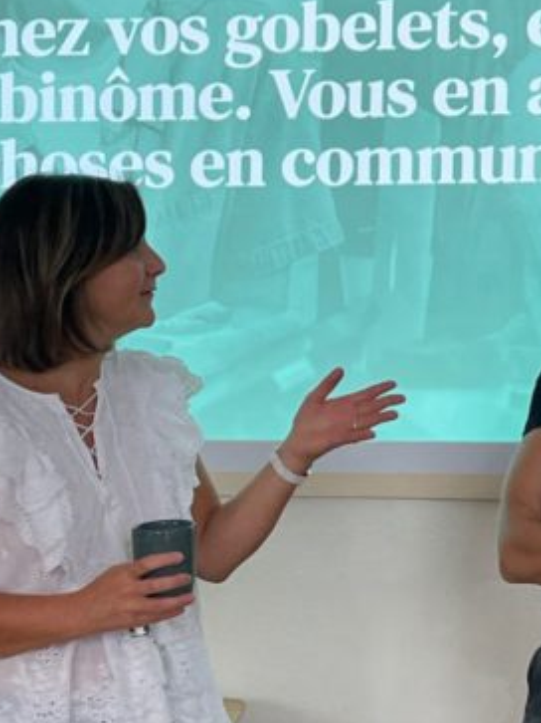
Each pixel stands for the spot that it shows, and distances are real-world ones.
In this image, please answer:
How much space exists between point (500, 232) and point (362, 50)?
1.32ft

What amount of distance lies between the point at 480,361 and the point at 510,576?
0.79 metres

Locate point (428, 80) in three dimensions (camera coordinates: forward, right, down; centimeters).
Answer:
(285, 28, -49)

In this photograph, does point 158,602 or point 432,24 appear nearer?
point 158,602

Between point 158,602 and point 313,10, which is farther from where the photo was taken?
point 313,10

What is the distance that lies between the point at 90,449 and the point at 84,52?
1175 mm

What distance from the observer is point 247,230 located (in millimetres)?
2888

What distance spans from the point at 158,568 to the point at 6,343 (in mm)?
326

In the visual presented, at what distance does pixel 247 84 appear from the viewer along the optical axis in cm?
289

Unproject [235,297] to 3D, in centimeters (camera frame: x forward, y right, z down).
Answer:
(290, -6, -11)

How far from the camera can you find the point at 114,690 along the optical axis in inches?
74.0

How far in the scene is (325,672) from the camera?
9.44 ft

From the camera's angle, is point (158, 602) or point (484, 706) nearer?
point (158, 602)

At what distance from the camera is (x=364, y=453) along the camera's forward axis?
2842 mm

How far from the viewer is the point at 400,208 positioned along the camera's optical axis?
286cm

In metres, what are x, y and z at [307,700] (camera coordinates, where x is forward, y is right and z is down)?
(2.88, 0.07, 0.60)

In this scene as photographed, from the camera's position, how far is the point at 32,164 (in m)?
2.93

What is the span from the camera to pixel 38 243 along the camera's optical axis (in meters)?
1.87

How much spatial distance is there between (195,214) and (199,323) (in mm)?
195

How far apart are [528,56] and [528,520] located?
41.3 inches

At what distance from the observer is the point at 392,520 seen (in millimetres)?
2860
